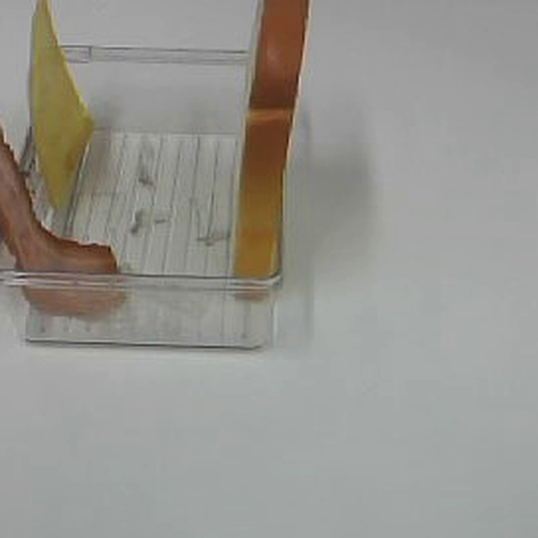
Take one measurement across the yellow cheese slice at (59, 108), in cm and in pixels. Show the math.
Real span ≈ 9.2 cm
Edge pixels: (52, 21), (68, 199)
Span in the image = sqrt((68 - 52)^2 + (199 - 21)^2) = 179 px
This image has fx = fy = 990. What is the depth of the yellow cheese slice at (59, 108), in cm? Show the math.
Distance from the camera = focal length * real span / span in the image = 990 * 9.2 / 179 = 50.9 cm
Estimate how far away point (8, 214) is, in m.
0.45
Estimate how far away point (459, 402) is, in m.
0.46
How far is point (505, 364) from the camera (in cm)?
47.0
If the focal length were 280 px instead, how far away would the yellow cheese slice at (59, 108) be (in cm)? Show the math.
Distance from the camera = focal length * real span / span in the image = 280 * 9.2 / 179 = 14.4 cm
